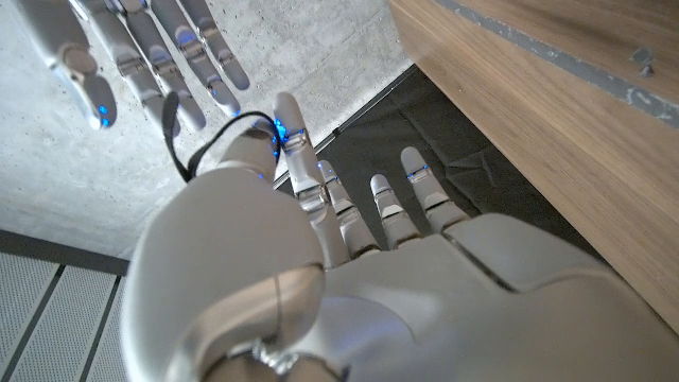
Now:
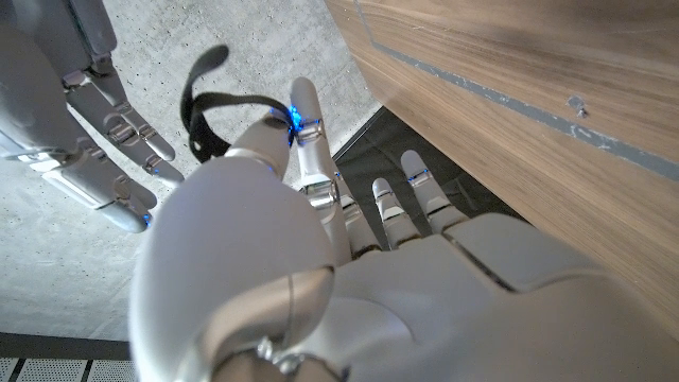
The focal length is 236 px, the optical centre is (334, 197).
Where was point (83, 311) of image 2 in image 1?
[112, 233]
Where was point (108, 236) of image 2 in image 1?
[132, 167]
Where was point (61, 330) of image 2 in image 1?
[94, 246]
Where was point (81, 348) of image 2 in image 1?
[111, 264]
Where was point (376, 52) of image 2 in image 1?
out of view
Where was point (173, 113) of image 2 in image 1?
hidden
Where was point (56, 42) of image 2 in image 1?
out of view
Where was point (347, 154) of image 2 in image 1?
[367, 115]
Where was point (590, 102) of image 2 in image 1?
[661, 56]
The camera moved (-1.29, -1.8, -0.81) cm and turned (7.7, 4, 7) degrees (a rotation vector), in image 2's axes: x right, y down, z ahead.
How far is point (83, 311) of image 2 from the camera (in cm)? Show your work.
Same point in image 1: (112, 233)
Lens distortion: small, but non-square pixels can throw off triangulation
Estimated depth ≈ 92.6 cm
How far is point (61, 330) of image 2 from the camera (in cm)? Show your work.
Same point in image 1: (94, 246)
Lens distortion: small, but non-square pixels can throw off triangulation
Estimated depth ≈ 93.7 cm
